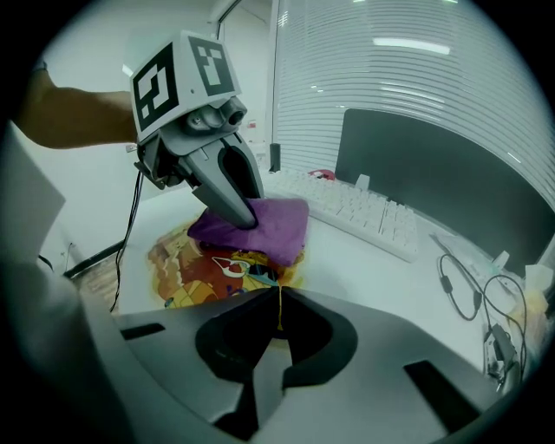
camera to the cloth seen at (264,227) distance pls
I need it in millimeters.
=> about 143 millimeters
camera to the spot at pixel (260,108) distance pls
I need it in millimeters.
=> about 1316 millimeters
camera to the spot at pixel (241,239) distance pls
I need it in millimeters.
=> about 149 millimeters
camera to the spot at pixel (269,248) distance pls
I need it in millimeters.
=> about 132 millimeters
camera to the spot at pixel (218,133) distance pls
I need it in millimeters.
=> about 110 millimeters
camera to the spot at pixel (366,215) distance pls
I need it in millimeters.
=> about 196 millimeters
